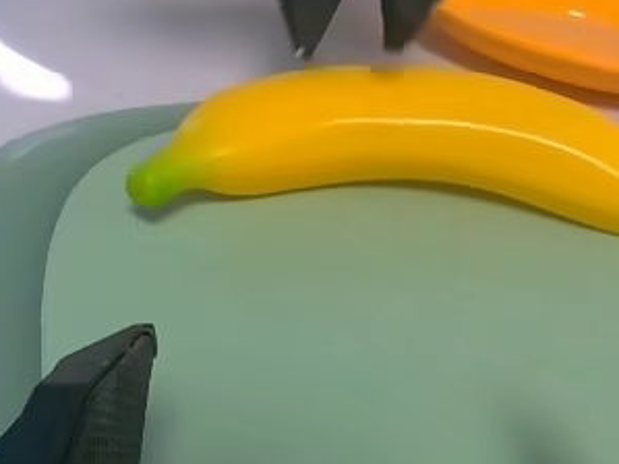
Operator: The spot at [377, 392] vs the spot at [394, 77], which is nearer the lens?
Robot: spot at [377, 392]
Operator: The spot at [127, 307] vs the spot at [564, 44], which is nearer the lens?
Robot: spot at [127, 307]
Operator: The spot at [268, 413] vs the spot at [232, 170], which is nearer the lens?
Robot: spot at [268, 413]
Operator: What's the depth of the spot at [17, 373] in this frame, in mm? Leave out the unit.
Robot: 174
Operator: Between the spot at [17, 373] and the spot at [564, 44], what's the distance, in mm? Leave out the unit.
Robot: 328
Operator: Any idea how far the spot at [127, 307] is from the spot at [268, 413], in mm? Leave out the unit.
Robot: 48
